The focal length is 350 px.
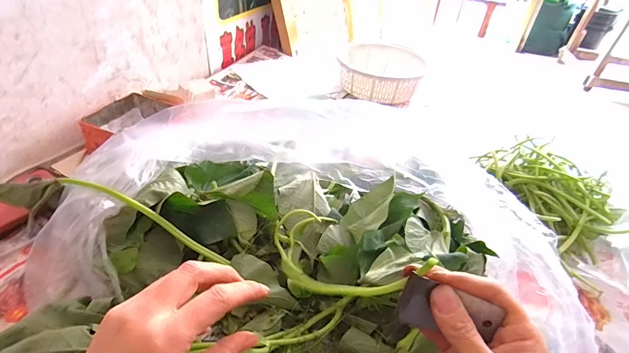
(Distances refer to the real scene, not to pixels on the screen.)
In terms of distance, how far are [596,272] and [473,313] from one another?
0.290m

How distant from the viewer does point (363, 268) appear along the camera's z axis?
0.332m

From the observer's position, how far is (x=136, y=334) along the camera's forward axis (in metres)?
0.186

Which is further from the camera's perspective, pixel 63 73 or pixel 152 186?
pixel 63 73

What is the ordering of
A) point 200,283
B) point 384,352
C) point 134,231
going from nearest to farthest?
point 200,283, point 384,352, point 134,231

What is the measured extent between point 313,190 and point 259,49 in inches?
23.48

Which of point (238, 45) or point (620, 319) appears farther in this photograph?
point (238, 45)

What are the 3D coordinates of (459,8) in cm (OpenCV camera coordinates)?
(81.4, -94.5, 197.4)

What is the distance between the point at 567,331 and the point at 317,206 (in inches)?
10.39

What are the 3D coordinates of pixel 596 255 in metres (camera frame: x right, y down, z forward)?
(0.345, 0.097, 0.430)

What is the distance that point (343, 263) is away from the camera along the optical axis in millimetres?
349

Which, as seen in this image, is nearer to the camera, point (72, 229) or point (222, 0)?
point (72, 229)

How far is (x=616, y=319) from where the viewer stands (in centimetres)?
38.2

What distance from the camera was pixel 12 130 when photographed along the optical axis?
458 mm

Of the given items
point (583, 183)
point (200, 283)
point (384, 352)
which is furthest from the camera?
point (583, 183)

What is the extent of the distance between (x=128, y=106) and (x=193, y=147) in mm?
239

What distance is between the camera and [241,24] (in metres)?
0.825

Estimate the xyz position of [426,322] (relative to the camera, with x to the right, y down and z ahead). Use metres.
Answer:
(0.073, 0.095, 0.230)

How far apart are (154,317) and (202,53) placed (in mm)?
661

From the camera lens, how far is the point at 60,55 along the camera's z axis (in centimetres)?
48.3

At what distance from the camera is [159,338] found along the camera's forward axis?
0.184m

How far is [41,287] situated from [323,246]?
10.67 inches

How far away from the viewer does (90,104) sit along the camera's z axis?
0.547m
